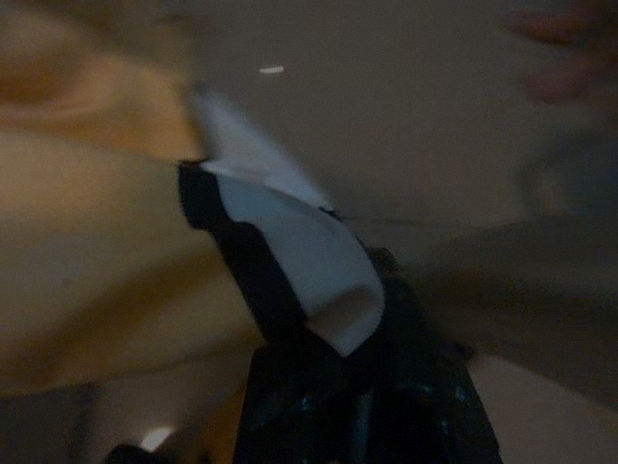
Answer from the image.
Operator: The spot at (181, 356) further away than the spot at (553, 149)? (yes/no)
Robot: no
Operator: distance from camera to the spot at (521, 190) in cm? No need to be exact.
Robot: 85
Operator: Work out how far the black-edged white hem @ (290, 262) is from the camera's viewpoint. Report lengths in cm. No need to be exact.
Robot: 6
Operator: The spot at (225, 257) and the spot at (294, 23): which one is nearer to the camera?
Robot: spot at (225, 257)
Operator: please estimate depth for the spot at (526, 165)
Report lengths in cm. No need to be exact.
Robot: 88
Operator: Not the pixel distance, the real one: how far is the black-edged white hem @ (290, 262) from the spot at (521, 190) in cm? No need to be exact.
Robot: 92
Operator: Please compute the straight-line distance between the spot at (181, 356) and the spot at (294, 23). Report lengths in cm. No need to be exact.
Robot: 91
